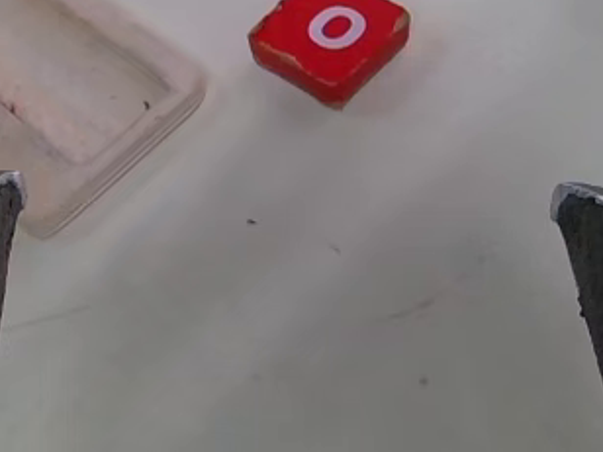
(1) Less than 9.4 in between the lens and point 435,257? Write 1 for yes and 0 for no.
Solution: 1
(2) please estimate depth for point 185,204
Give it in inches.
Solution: 7.3 in
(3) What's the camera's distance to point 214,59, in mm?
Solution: 207 mm
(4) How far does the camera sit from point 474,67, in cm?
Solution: 19.6 cm
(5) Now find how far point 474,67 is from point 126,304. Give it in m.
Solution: 0.103 m
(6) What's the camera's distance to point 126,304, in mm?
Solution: 175 mm
